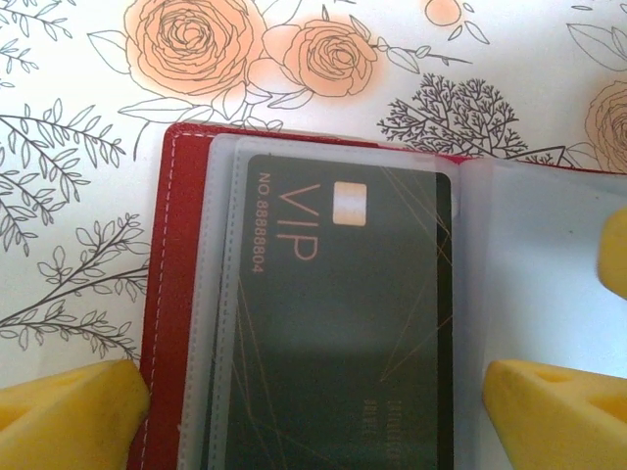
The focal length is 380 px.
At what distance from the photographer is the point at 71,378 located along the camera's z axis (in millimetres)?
78

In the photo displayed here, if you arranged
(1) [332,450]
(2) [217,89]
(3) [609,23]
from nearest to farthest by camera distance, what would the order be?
(1) [332,450] < (2) [217,89] < (3) [609,23]

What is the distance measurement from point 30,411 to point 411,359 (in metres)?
0.077

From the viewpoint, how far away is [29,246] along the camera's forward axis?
96mm

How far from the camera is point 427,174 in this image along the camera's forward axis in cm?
10.2

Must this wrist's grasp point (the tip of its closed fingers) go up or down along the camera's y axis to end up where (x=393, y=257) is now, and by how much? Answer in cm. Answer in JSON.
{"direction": "up", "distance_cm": 2.9}

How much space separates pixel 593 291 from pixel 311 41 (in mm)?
109

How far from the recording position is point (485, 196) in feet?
0.336

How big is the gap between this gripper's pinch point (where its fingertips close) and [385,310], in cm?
2.2

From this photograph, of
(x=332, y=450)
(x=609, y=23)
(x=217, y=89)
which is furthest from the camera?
(x=609, y=23)

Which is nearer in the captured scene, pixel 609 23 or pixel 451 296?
pixel 451 296

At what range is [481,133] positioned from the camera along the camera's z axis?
0.119 metres

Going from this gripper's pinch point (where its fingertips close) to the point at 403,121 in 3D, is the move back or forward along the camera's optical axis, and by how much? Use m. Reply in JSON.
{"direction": "forward", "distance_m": 0.023}

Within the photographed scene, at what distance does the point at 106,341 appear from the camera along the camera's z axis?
3.74 inches

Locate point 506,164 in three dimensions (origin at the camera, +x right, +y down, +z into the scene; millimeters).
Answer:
(52, -20, 104)

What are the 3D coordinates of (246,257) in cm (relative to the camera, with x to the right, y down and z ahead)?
(-1.7, 0.5, 9.1)

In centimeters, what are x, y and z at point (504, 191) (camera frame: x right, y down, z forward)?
(5.1, -1.2, 10.2)

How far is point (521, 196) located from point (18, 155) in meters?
0.135

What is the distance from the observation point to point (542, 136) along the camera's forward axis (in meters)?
0.122

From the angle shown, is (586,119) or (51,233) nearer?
(51,233)

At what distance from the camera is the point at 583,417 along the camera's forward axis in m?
0.065

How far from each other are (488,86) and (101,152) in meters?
0.118

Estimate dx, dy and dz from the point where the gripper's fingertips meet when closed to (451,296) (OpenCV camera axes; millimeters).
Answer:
(33, -19, 4)

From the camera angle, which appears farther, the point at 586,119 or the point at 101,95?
the point at 586,119

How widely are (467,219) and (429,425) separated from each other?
0.174ft

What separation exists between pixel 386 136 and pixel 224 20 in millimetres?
60

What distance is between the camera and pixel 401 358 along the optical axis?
3.65 inches
